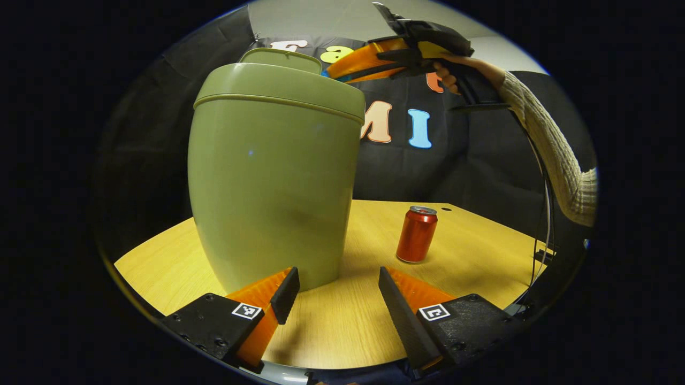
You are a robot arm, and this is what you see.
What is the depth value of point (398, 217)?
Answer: Looks like 21.8 in.
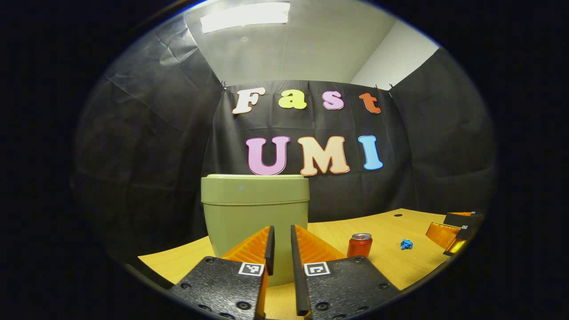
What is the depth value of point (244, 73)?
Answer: Looks like 69.5 in.
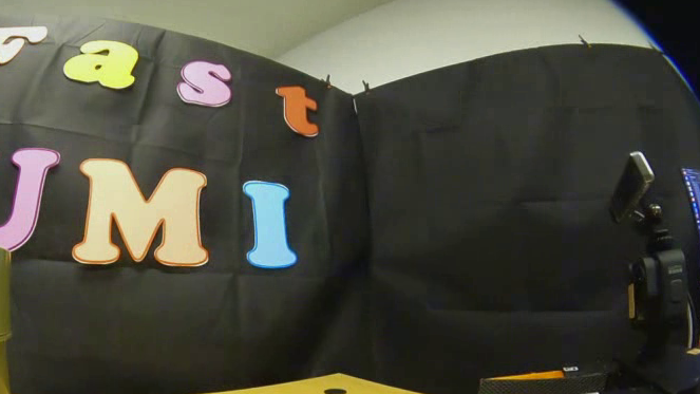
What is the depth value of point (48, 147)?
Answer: Looks like 21.0 in.
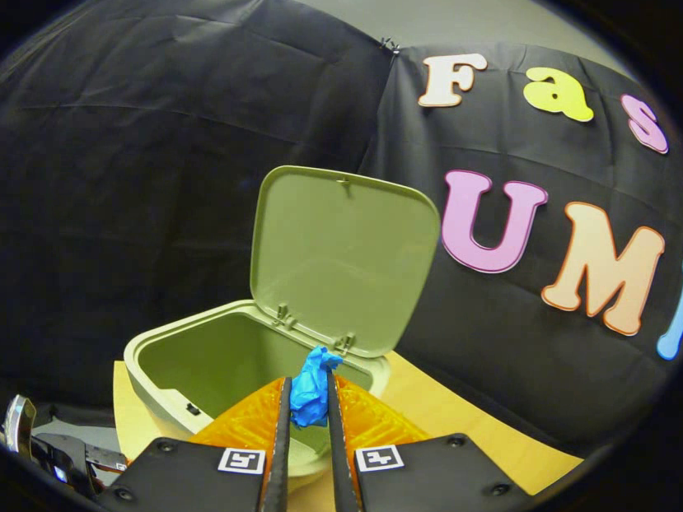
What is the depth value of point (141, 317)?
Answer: Looks like 25.2 in.
